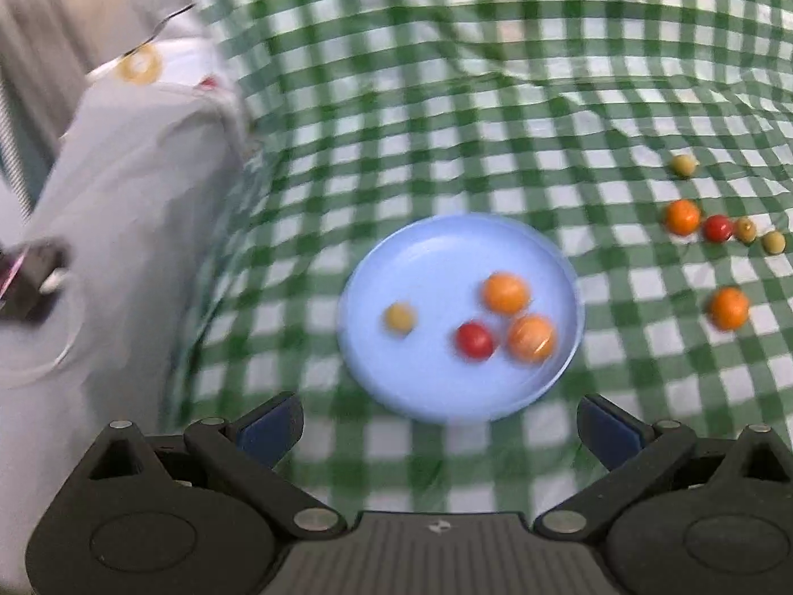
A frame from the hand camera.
Q1. hey which is further back, the orange fruit @ (730, 306) or the cloth @ (528, 70)
A1. the cloth

Q2. I'm curious how wide the light blue plate @ (433, 265) is. No need to be exact.
A2. 20cm

Q3. How wide is the red fruit @ (475, 341), for grasping purposes? No need to be exact.
A3. 3cm

Q4. Compare the depth of the red fruit @ (475, 341) and the light blue plate @ (433, 265); which is closer to the camera?
A4. the red fruit

